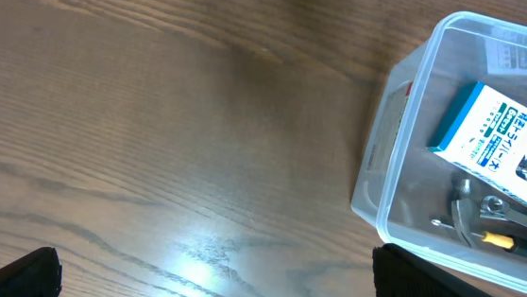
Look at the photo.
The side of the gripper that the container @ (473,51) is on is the right.
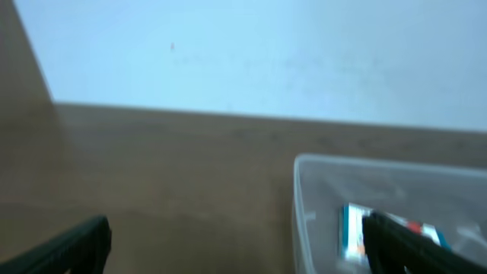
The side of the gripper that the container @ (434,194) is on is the right.
